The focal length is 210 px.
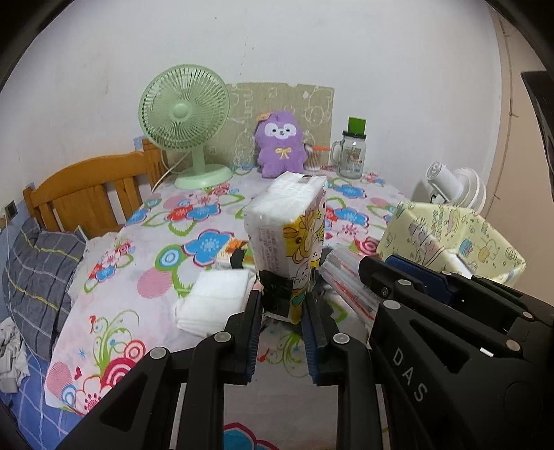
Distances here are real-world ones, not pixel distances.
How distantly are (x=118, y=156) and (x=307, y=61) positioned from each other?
69.6 cm

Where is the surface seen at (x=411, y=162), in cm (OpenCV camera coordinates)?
(55.3, -33.0, 72.1)

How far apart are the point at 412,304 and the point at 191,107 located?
19.03 inches

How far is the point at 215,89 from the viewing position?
0.360 metres

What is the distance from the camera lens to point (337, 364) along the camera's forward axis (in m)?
0.066

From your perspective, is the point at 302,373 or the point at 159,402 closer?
the point at 159,402

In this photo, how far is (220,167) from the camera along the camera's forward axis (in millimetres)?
595

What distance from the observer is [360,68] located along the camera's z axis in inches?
19.61

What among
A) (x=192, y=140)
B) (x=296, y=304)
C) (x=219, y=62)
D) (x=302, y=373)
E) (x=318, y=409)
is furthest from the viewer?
(x=219, y=62)

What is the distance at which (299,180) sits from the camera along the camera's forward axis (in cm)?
10.3

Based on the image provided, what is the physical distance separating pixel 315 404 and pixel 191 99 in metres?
0.534

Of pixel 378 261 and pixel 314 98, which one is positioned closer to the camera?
pixel 378 261

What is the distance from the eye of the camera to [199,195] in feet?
1.568

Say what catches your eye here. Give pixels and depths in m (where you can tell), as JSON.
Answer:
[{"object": "cartoon-printed tissue pack", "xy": [289, 235], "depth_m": 0.079}, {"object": "wooden bedframe", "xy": [87, 194]}, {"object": "plaid pillow", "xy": [38, 270]}]

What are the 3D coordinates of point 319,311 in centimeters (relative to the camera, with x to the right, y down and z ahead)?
(2.0, 3.4, 9.9)

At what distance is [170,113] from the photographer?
1.146 feet

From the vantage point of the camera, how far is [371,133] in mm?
645

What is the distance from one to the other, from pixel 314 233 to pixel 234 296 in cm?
13.6
